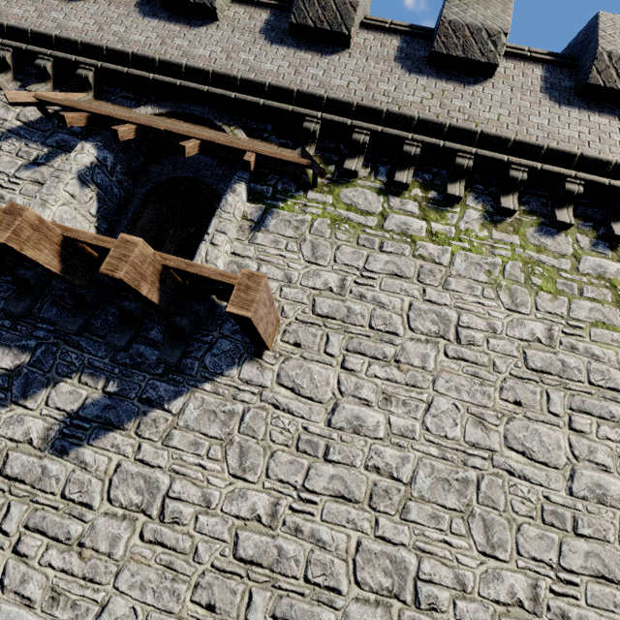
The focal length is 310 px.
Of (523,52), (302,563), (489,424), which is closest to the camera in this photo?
(302,563)

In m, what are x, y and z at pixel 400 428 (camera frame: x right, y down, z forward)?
(1.35, 1.77, 4.63)

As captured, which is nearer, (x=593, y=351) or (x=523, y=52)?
(x=593, y=351)

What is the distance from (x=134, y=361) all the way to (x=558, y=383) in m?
6.69

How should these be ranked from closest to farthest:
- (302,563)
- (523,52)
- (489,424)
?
(302,563)
(489,424)
(523,52)

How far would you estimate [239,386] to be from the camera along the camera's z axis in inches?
189

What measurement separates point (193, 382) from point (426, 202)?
526cm

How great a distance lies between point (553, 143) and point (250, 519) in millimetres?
8180

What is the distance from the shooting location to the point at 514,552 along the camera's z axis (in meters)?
4.14

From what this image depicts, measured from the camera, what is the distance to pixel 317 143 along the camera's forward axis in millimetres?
6344

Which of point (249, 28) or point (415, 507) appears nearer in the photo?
point (415, 507)

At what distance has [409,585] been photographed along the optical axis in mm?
4016

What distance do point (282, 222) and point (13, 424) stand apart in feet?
17.3

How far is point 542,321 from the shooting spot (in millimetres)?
5180

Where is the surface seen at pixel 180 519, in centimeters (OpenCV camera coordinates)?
(-177, 287, 424)

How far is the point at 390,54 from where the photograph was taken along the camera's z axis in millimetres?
6555

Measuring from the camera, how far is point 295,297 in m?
5.29

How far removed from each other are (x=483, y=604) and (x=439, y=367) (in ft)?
9.89

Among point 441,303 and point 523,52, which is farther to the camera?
point 523,52

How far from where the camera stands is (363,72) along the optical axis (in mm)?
6383

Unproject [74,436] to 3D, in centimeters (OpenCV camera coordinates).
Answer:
(-348, 186, 457)

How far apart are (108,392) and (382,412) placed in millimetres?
4197

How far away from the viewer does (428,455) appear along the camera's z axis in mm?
4512
